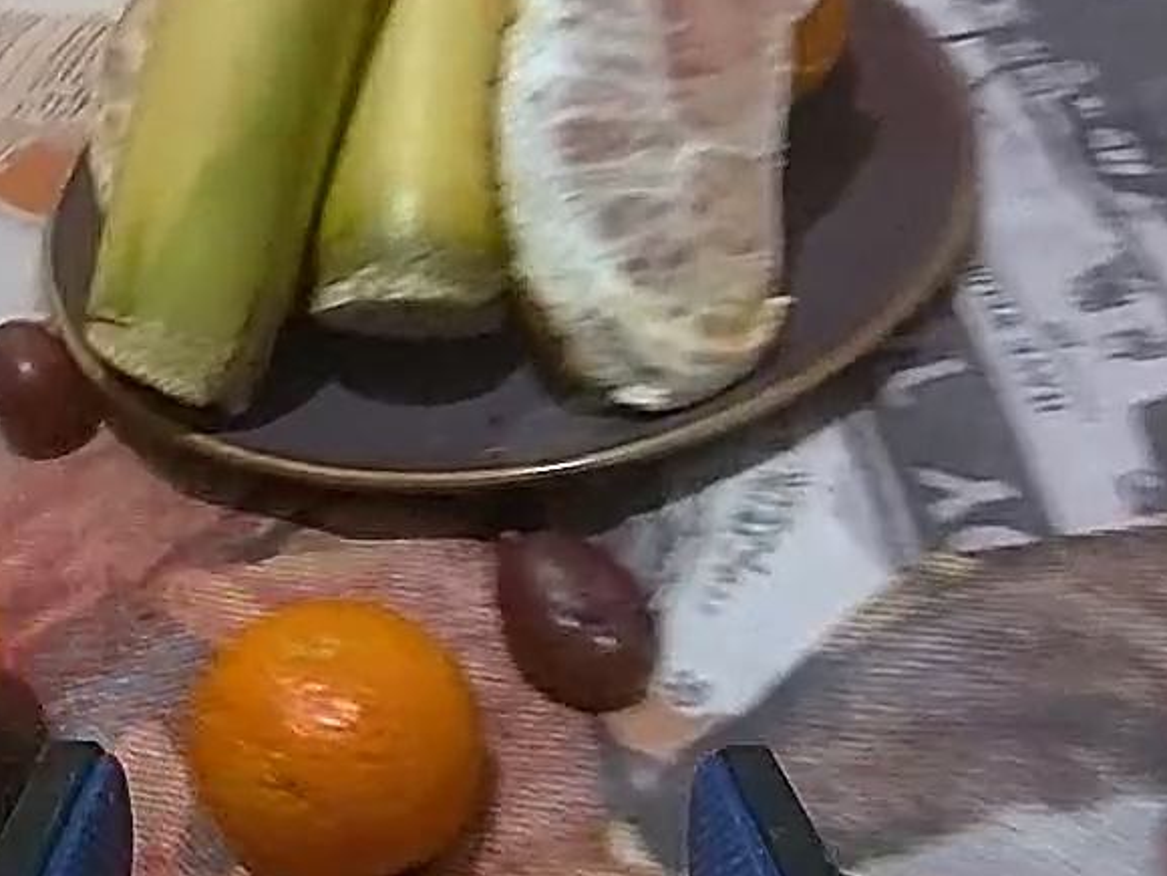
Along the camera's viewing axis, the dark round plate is 0.223 metres out.
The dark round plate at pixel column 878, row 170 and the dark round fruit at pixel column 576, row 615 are 0.116 metres apart.
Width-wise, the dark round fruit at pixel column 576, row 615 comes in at 0.021 metres.
